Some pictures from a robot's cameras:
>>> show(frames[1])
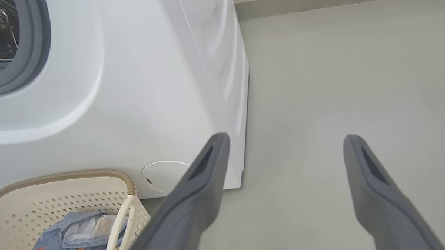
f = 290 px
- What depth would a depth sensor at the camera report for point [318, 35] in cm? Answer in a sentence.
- That's 83.6 cm.
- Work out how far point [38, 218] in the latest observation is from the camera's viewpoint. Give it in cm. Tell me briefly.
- 59.9 cm, roughly.
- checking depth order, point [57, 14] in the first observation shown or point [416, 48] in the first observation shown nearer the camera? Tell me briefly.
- point [57, 14] in the first observation shown
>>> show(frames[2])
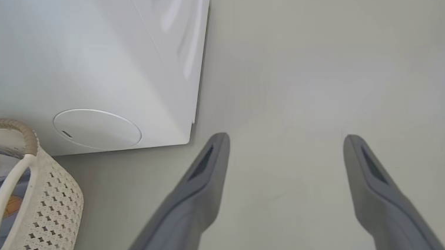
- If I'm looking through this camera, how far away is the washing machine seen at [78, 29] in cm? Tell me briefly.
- Roughly 27.6 cm from the viewpoint.
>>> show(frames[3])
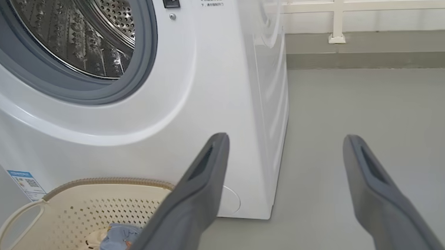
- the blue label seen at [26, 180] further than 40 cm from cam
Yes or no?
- Yes.
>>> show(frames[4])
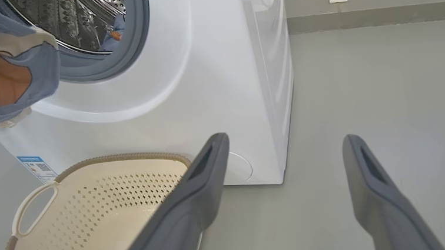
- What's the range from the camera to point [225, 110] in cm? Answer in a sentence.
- I'd say 47.4 cm.
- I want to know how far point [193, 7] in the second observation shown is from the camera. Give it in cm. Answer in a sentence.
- Its depth is about 51.6 cm.
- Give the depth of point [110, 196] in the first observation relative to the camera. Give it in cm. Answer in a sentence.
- It's roughly 55.2 cm from the lens.
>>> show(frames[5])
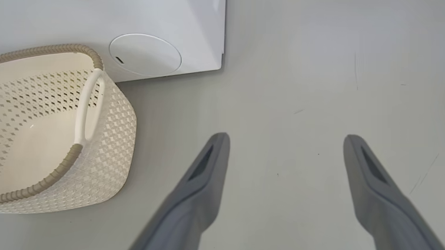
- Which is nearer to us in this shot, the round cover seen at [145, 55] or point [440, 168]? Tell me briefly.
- Point [440, 168].
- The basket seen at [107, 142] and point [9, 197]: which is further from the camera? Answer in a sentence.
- The basket seen at [107, 142] is more distant.
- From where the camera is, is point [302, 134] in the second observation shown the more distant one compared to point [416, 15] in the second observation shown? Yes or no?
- No.
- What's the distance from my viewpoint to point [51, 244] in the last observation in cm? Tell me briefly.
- Depth: 48.3 cm.
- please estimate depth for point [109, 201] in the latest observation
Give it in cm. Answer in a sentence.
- It's 48.2 cm away.
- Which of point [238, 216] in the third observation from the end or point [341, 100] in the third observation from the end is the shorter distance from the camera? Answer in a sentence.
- Point [238, 216] in the third observation from the end is closer to the camera.
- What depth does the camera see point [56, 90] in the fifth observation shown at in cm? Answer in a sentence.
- Its depth is about 53.9 cm.
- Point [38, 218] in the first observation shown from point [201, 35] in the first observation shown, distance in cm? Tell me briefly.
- Around 46.1 cm, point to point.
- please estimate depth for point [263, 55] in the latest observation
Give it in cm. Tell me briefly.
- 50.8 cm.
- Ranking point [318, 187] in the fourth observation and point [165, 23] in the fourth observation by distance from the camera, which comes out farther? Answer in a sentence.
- That's point [318, 187] in the fourth observation.
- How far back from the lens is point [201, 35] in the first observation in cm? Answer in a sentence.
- Point [201, 35] in the first observation sits about 40.3 cm away.
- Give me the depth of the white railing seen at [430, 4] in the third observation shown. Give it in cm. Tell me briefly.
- Looks like 90.2 cm.
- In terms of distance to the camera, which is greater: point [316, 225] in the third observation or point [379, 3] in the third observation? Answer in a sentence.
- My answer is point [379, 3] in the third observation.
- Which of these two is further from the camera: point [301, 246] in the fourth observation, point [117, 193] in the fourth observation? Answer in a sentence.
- It's point [117, 193] in the fourth observation.
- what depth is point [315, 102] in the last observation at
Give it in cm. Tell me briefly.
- About 44.2 cm from the camera.
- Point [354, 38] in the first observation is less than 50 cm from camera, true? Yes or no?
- No.
